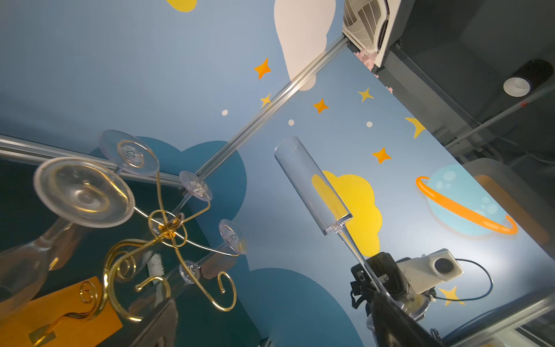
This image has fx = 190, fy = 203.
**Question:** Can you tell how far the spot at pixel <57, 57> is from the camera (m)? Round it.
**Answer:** I'd say 0.35 m.

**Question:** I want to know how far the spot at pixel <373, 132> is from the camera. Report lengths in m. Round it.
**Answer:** About 0.75 m.

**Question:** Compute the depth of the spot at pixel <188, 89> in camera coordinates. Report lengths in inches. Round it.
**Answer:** About 22 in from the camera.

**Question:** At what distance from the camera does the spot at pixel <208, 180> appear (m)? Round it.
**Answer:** Estimated at 0.94 m.

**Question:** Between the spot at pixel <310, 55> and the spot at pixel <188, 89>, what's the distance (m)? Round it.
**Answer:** I get 0.48 m.

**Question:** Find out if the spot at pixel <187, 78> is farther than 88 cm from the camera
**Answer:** nope

